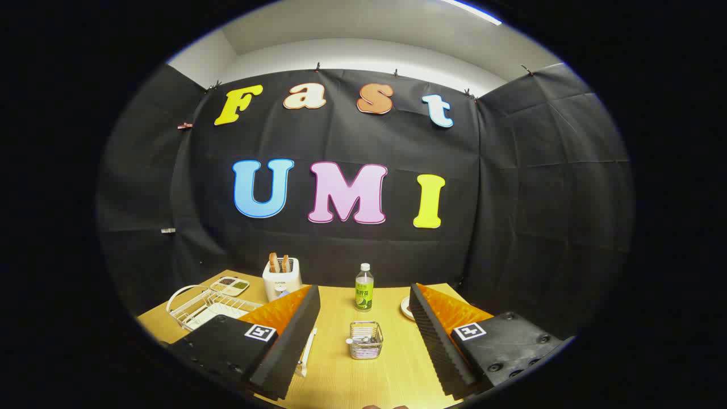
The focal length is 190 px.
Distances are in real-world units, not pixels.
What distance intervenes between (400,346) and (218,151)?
1207mm

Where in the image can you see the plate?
(408, 308)

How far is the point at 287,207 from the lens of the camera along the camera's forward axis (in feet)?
2.495

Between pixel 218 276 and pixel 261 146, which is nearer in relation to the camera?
pixel 218 276

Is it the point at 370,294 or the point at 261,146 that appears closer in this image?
the point at 370,294

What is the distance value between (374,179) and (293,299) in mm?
747

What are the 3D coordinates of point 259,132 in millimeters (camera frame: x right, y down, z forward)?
(-528, -447, 714)

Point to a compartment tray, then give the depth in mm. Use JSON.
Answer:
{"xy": [229, 285], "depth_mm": 521}

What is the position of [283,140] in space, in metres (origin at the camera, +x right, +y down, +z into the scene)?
(-0.393, -0.379, 0.738)

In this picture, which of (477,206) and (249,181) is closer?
(249,181)

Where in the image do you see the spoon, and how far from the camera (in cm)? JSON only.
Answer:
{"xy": [358, 340], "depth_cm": 37.3}

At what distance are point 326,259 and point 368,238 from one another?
21.8 cm

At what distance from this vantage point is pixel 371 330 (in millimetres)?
400

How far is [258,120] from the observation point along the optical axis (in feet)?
2.321

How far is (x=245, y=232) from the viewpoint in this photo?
73.4cm

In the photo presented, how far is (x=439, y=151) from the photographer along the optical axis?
2.831ft

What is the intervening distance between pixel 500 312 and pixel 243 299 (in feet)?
3.876

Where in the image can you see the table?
(392, 375)

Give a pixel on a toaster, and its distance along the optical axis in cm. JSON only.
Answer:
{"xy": [281, 278], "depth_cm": 48.0}

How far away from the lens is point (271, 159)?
73.4cm

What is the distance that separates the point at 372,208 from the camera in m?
0.820

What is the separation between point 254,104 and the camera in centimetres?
69.2

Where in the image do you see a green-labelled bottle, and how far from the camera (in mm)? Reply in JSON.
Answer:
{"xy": [364, 287], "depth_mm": 537}
